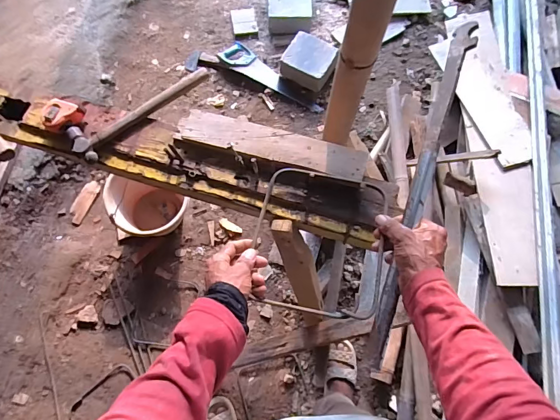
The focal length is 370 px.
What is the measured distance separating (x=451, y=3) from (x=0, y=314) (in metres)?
2.60

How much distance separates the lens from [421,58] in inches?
72.50

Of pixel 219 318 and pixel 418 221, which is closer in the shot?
pixel 219 318

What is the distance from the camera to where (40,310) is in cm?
137.4

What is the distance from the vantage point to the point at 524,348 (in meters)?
1.13

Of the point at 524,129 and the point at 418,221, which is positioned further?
the point at 524,129

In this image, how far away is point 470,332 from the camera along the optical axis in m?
0.42

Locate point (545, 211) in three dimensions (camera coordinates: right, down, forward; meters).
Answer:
(0.863, 0.006, 1.204)

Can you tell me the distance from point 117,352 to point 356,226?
3.784 ft

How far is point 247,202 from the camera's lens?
63.9 centimetres

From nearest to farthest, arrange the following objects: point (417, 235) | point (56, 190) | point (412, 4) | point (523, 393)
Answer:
point (523, 393) < point (417, 235) < point (56, 190) < point (412, 4)

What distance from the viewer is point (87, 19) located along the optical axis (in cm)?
185.6

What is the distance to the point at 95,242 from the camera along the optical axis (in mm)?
1505

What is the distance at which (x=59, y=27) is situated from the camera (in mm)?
1841

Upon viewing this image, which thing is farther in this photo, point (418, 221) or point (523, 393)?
point (418, 221)

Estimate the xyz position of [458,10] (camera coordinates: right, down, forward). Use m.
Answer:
(0.958, -1.068, 1.987)

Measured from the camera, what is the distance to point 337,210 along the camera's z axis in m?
0.62

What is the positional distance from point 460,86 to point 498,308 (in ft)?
3.17

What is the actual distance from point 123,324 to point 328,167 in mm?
1122

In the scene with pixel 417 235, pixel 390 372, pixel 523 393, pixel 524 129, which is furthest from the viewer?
pixel 524 129

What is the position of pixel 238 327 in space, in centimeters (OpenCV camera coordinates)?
(-5.0, 14.1, 44.5)

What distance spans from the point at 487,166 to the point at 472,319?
113.2cm

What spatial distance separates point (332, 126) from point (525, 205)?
914 millimetres
